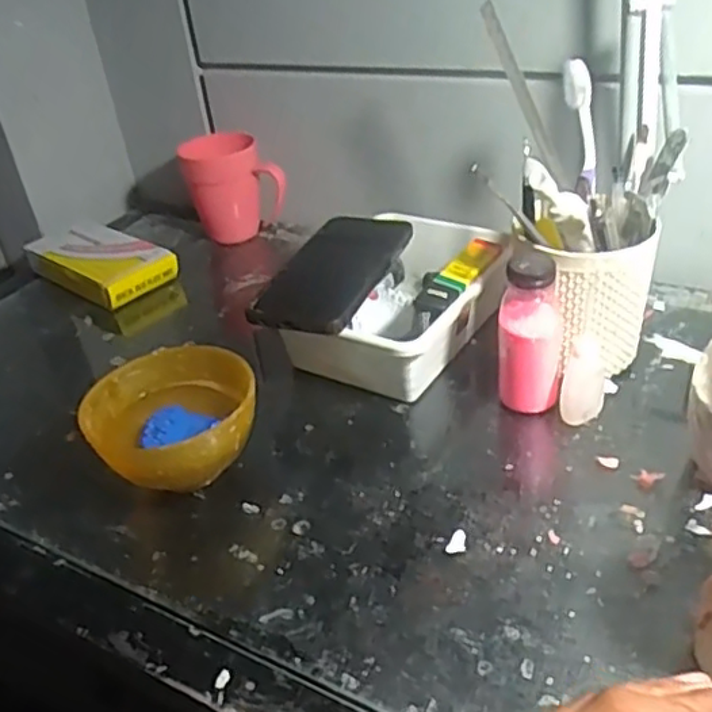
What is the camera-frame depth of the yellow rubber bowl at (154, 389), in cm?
50.6
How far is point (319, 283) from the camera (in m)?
0.59
